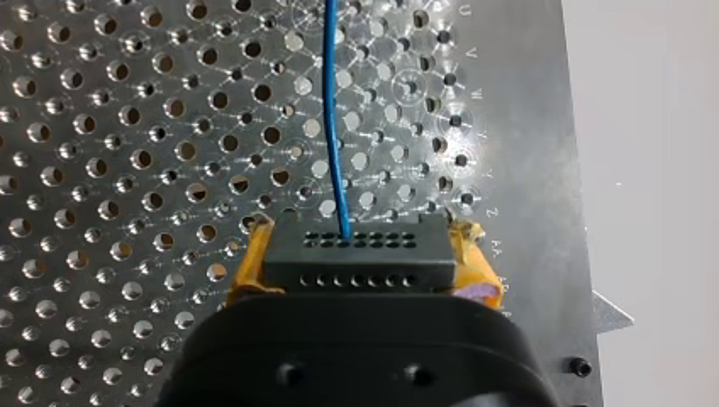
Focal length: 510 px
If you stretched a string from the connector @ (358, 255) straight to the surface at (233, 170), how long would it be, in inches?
5.8

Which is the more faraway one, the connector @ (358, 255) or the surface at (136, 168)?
surface at (136, 168)

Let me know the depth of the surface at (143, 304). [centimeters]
24.6

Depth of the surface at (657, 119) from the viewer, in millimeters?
276

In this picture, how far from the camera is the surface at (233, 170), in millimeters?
240

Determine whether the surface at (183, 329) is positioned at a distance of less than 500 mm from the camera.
Yep.

